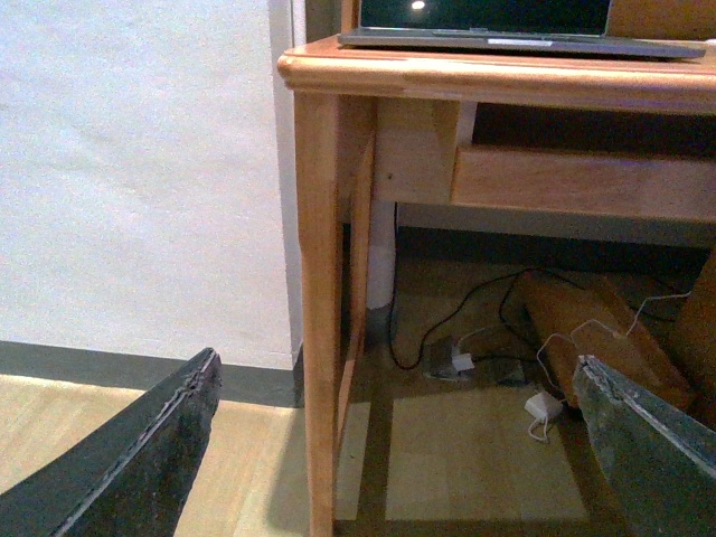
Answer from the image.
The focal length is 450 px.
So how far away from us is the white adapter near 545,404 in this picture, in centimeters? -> 94.9 cm
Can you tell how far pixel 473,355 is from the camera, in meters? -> 1.104 m
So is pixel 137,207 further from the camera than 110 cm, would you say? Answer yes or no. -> no
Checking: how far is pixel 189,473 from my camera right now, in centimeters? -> 8.7 cm
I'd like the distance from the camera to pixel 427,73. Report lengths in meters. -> 0.302 m
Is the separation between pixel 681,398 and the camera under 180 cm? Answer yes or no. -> yes
